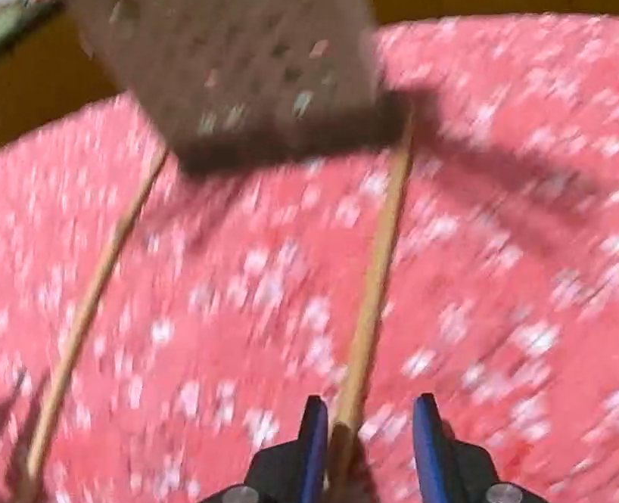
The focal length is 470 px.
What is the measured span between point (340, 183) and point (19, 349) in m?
0.197

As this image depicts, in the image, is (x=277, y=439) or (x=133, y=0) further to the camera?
(x=133, y=0)

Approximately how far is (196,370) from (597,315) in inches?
5.66

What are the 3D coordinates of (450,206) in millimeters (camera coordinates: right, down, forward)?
(56, -19, 181)

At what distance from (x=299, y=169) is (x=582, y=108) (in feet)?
0.486

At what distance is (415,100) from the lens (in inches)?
9.50

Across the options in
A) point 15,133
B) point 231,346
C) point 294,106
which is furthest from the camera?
point 15,133

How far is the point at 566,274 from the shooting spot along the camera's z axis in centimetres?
14.2

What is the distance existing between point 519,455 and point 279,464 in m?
0.069

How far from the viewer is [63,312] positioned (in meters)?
0.227

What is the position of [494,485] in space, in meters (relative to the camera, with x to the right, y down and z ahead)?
(0.034, 0.043, 0.074)

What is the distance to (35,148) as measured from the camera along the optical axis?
1.435ft

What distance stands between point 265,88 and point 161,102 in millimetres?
58

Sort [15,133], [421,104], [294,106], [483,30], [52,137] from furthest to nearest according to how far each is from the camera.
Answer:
[15,133] → [52,137] → [483,30] → [421,104] → [294,106]

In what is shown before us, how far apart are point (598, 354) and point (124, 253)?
0.224 m

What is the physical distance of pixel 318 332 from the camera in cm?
16.1

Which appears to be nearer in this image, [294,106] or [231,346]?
[231,346]

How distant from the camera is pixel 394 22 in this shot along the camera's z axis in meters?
1.227

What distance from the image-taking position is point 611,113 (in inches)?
7.49

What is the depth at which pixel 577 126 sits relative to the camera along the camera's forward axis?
0.191 metres

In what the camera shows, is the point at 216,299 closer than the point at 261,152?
Yes

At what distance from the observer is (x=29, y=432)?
0.179m

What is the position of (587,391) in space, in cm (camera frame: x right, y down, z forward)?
(8.1, 4.0, 11.4)
